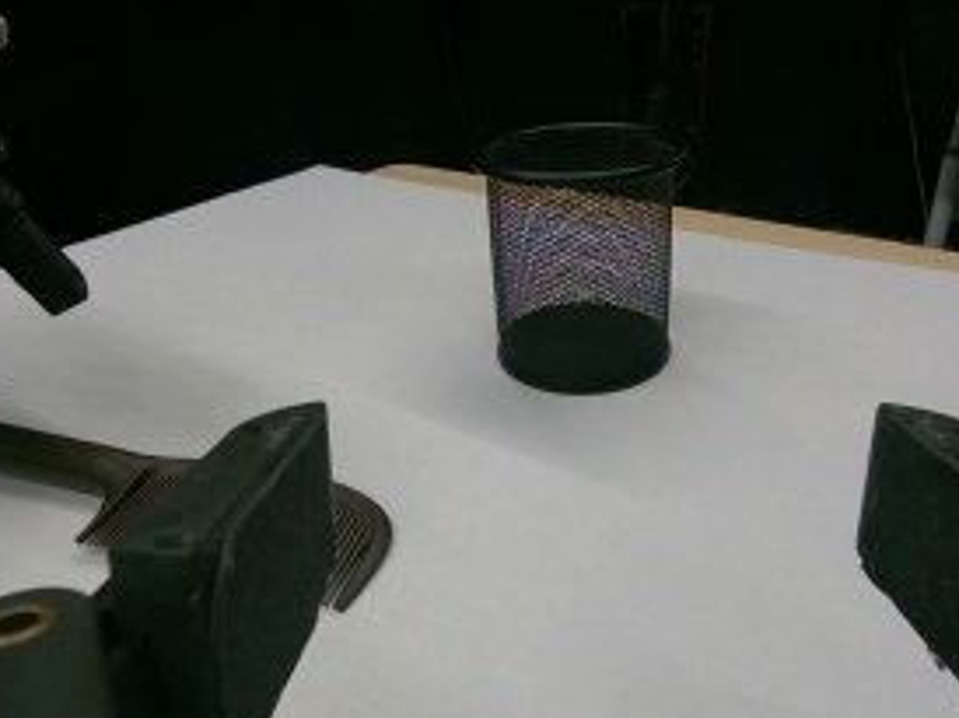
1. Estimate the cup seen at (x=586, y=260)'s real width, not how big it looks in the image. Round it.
Approximately 8 cm.
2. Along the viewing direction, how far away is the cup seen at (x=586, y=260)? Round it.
The depth is 30 cm.
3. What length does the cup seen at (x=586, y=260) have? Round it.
12 cm, roughly.
